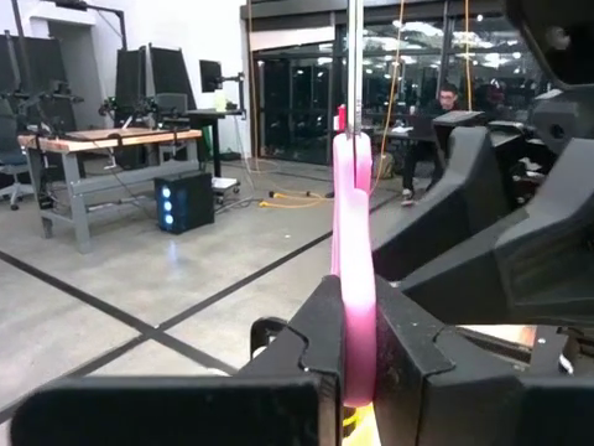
1. How far into the scene is the point at 383,212, counting from the camera? Reply in plain English.
Somewhere near 4.14 m.
2. Which is the more faraway one, the point at 300,31 or the point at 456,40? Reply in plain English.
That would be the point at 300,31.
3. For this photo, is the point at 227,198 or the point at 115,180 closer to the camera? Reply in plain English.
Should be the point at 115,180.
4. Distance of the point at 108,131 from the lens? Reply in plain English.
It's about 3.47 m away.
5. Tell me if the point at 60,242 is nearer to the camera than 1 m. Yes or no?
No.
6. how far between the point at 383,212 and the point at 300,31
Reply in plain English.
Close to 2.94 m.
